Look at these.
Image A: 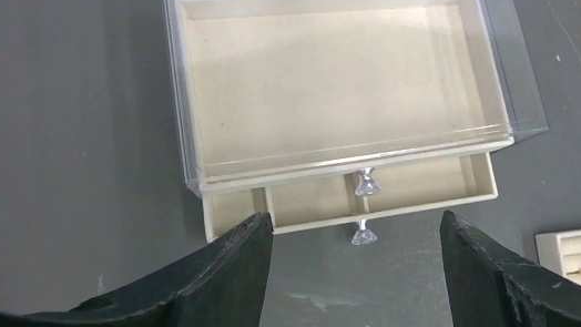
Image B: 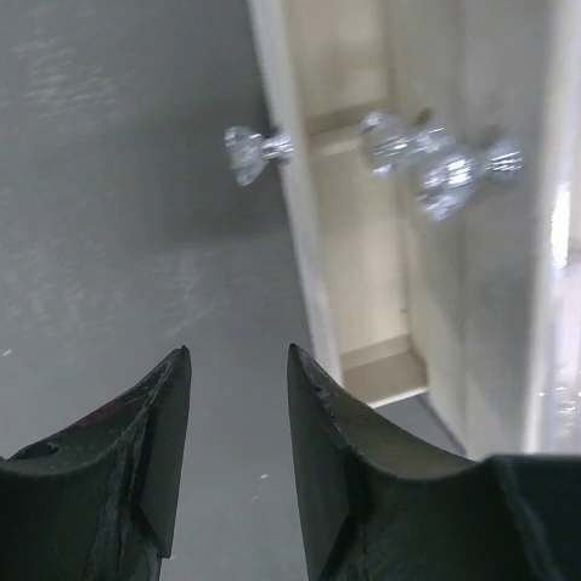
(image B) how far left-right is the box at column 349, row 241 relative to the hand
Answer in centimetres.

Right 4.5 cm

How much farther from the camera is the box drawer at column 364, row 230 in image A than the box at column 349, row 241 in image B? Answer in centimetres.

13.3 cm

